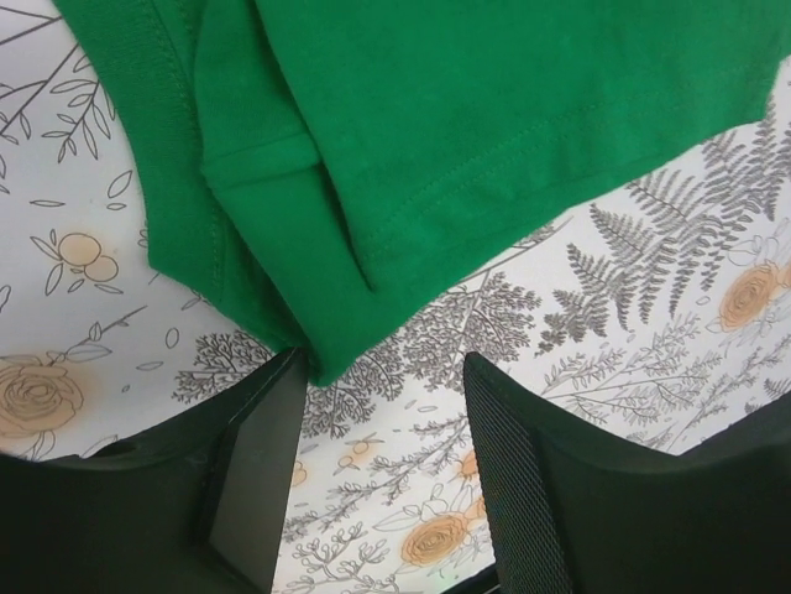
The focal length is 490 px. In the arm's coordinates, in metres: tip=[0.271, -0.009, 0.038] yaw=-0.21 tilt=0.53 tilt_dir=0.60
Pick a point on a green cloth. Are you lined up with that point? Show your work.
Green cloth: pixel (341, 154)
Spot straight below the gripper: (361, 330)
Error right in the image ≈ -0.004 m
Error up in the image ≈ 0.059 m
Image right, in the arm's axes = (cos(yaw), sin(yaw)) = (cos(-0.21), sin(-0.21)) = (0.978, -0.208)
Image up, in the arm's axes = (-sin(yaw), cos(yaw)) = (0.208, 0.978)
Move = error right · image right + error up · image up = -0.004 · (0.978, -0.208) + 0.059 · (0.208, 0.978) = (0.008, 0.059) m
New position = tip + move = (0.271, -0.009) + (0.008, 0.059) = (0.279, 0.050) m
Length of the move = √(0.008² + 0.059²) = 0.060 m
Lined up (within 0.02 m)? 0.060 ≥ 0.02, so no
